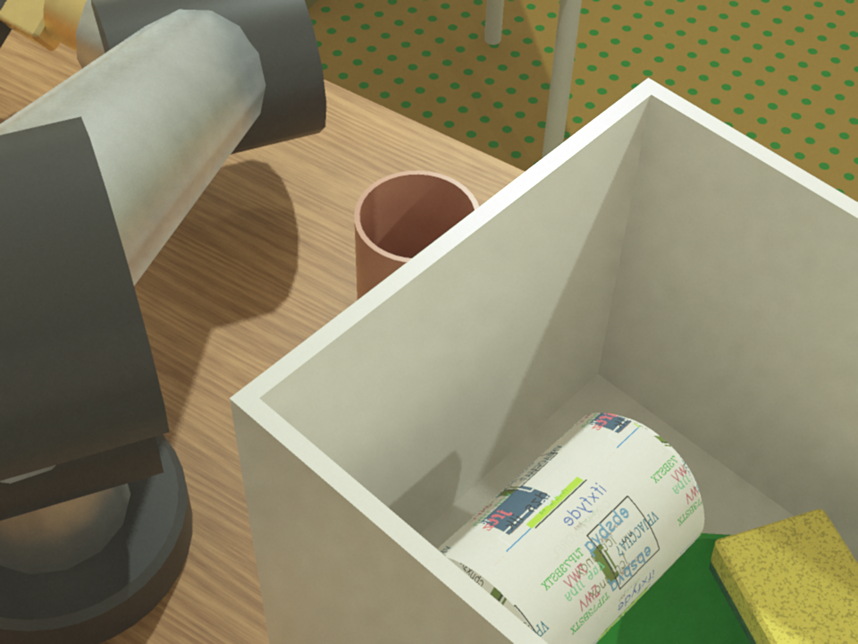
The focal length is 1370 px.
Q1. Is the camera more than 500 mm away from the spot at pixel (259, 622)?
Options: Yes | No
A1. Yes

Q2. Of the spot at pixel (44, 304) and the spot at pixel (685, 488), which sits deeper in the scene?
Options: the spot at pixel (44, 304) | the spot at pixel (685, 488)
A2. the spot at pixel (685, 488)

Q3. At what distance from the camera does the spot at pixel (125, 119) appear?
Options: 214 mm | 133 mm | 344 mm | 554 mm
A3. 554 mm

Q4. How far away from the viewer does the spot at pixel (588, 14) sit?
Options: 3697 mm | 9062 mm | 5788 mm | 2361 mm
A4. 2361 mm

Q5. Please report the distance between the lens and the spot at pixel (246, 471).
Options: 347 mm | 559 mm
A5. 559 mm

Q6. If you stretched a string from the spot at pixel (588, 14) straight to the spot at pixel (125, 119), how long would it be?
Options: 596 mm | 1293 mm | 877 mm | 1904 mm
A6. 1904 mm

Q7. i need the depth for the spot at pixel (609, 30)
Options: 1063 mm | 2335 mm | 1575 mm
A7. 2335 mm

